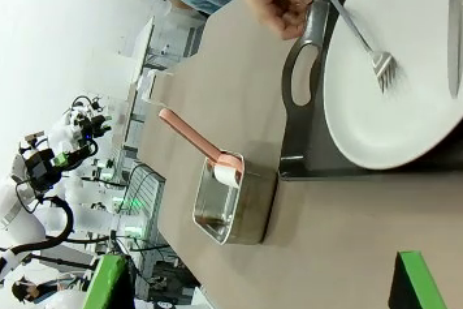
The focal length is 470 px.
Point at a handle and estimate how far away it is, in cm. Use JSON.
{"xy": [168, 114], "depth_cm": 66.4}
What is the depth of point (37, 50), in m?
4.250
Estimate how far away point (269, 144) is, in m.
0.699
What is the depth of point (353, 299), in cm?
43.6
